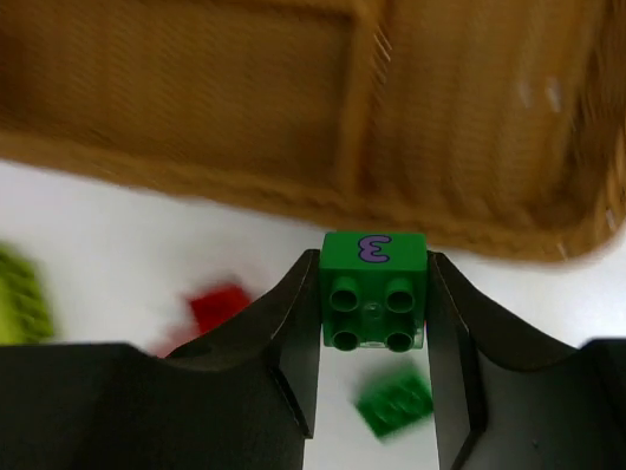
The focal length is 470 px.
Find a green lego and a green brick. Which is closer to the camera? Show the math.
Green lego: pixel (372, 274), depth ≈ 12.7 cm
Green brick: pixel (393, 404), depth ≈ 27.8 cm
Depths: 12.7 < 27.8
Closer: green lego
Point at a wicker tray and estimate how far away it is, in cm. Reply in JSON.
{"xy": [462, 80], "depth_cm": 25.0}
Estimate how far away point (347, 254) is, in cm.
13.3
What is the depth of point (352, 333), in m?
0.132
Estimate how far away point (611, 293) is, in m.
0.264
